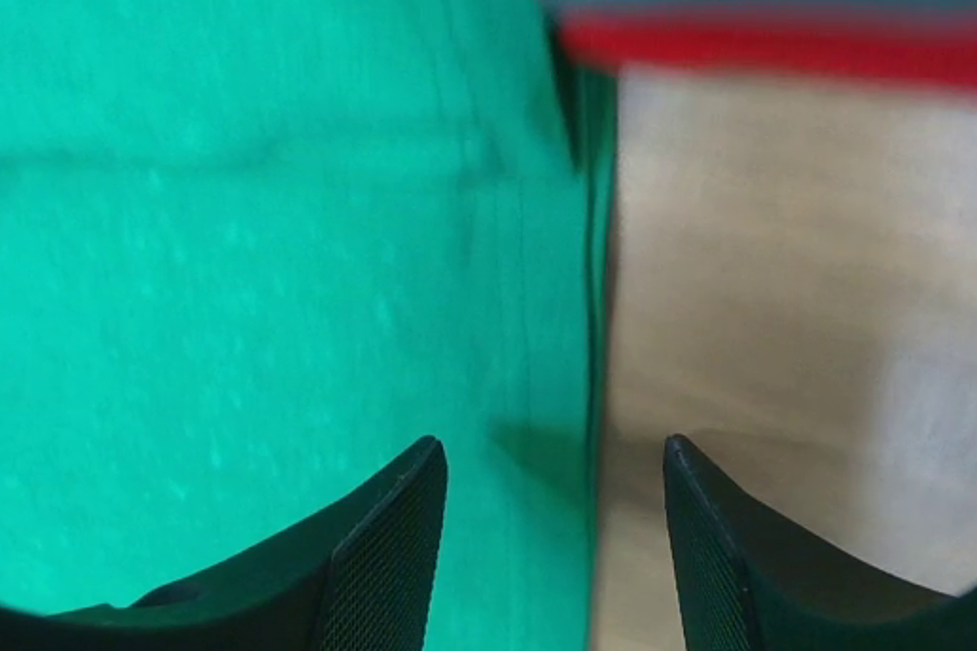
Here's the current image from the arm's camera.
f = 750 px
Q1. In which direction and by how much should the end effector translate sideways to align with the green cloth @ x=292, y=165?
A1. left: 5.2 centimeters

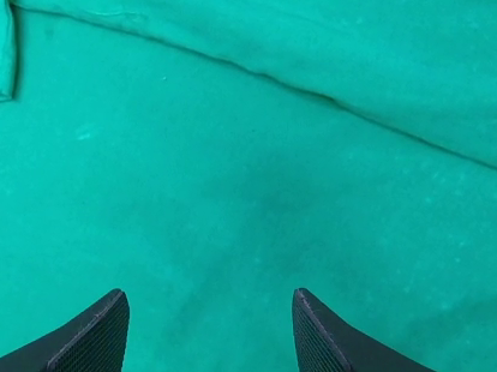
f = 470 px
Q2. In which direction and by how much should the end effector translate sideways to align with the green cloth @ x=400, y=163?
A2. right: 9.4 centimeters

